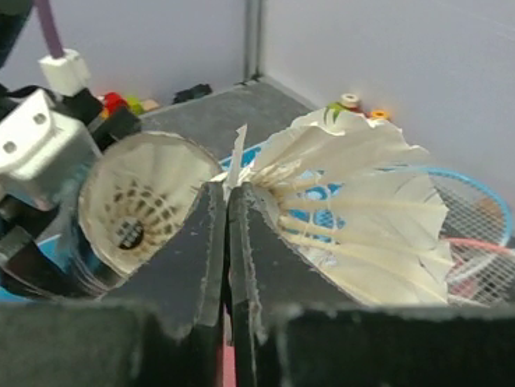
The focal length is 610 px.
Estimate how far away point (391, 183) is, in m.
0.152
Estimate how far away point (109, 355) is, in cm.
3.3
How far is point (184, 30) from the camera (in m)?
1.044
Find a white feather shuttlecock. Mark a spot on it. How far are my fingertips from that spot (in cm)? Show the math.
Where the fingertips would meet: at (229, 193), depth ≈ 15.0 cm
White feather shuttlecock: at (380, 254), depth ≈ 15.2 cm
Ahead = object depth - fingertip depth = 15.2 - 15.0 = 0.2 cm
Right of the fingertips ≈ 3.8 cm
Down from the fingertips ≈ 1.6 cm
Straight-line distance = √(ahead² + right² + down²) = √(0.2² + 3.8² + 1.6²) = 4.1 cm
